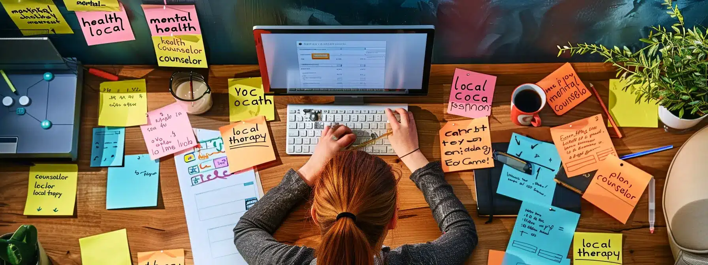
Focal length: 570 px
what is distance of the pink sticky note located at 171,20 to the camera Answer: 1.28 m
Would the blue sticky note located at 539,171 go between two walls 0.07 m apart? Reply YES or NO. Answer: NO
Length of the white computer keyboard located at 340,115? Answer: 0.28 m
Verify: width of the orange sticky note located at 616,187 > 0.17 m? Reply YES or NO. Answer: NO
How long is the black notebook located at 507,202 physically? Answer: 0.24 m
